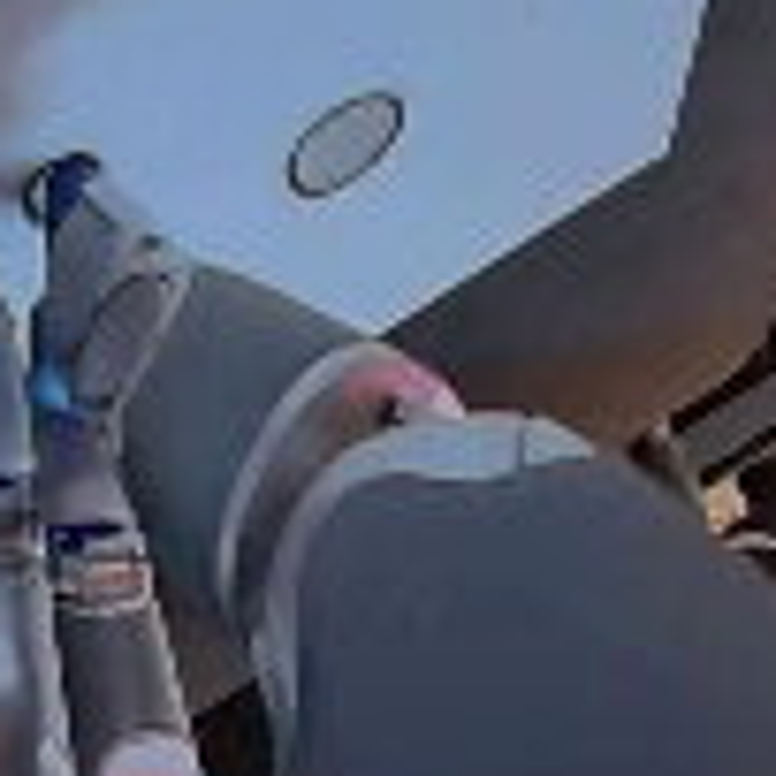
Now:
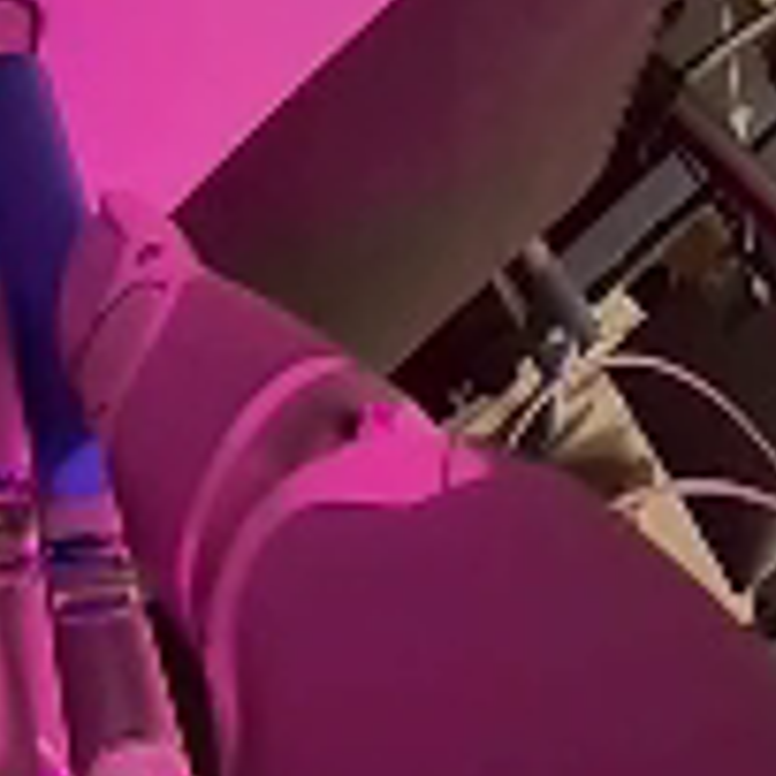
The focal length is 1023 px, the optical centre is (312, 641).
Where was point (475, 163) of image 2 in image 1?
[647, 331]
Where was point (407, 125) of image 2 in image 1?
[611, 285]
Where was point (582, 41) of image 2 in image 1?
[765, 241]
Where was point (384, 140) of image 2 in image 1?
[590, 295]
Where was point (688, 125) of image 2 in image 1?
out of view
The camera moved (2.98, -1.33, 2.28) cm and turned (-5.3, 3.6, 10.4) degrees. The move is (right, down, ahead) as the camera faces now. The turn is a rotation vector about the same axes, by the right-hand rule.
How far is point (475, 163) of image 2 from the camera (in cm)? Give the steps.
Match in image 1: (647, 331)
Lens distortion: too large to triangulate
Depth ≈ 38.7 cm
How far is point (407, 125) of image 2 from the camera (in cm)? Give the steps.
Match in image 1: (611, 285)
Lens distortion: too large to triangulate
Depth ≈ 30.0 cm
